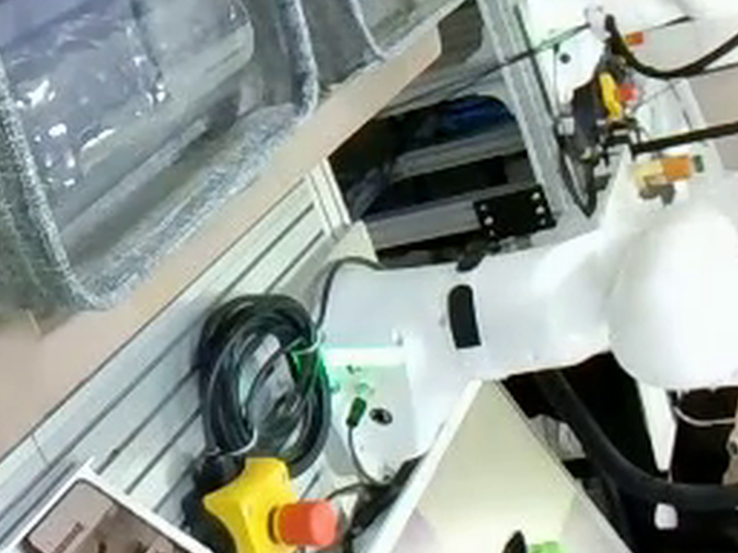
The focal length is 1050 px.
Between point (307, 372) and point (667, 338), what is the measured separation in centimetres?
32.2

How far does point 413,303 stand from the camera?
95.2 cm

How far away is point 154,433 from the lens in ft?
2.54

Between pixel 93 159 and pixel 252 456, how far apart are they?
0.39 metres

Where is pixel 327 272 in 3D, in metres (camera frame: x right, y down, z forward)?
(-0.041, -0.004, 1.038)

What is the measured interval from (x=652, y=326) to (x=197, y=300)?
36.6cm

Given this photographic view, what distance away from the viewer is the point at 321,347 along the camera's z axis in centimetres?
96.3

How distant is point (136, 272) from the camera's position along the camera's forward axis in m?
0.43

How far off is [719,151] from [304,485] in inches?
92.67

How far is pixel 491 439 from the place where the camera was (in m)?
1.21

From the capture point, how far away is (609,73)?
7.373 ft

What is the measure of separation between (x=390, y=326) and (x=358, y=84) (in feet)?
0.73

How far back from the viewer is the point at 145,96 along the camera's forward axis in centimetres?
58.5

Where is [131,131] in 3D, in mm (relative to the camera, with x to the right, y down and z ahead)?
(-129, -81, 560)

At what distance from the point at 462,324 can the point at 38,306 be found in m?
0.57

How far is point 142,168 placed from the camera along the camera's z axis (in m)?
0.55

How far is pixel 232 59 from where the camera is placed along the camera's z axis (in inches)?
24.37

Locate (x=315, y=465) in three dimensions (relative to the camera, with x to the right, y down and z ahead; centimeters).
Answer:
(-4.7, 17.3, 95.3)
